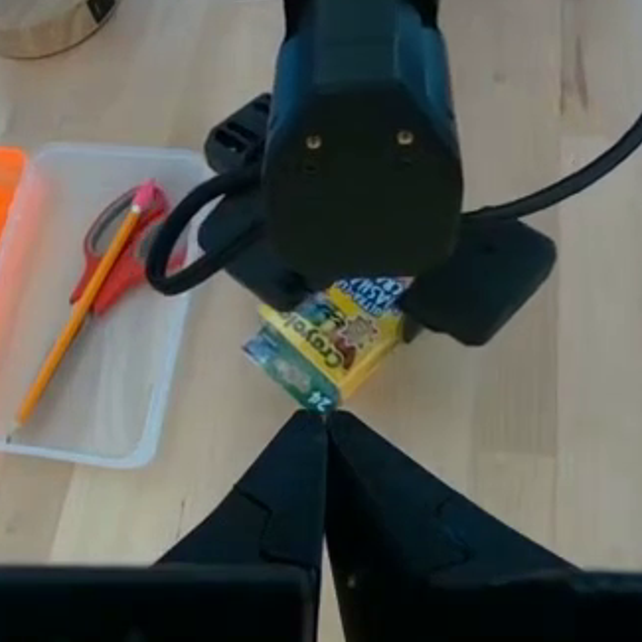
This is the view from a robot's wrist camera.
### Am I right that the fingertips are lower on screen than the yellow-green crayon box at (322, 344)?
yes

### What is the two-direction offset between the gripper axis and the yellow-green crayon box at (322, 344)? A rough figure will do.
right 2 cm, down 7 cm

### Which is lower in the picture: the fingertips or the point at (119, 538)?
the point at (119, 538)

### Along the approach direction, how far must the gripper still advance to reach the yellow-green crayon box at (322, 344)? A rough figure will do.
24 cm

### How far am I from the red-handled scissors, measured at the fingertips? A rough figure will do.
34 cm

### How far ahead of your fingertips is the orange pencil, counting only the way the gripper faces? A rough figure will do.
36 cm

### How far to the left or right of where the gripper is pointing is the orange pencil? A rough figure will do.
left 10 cm

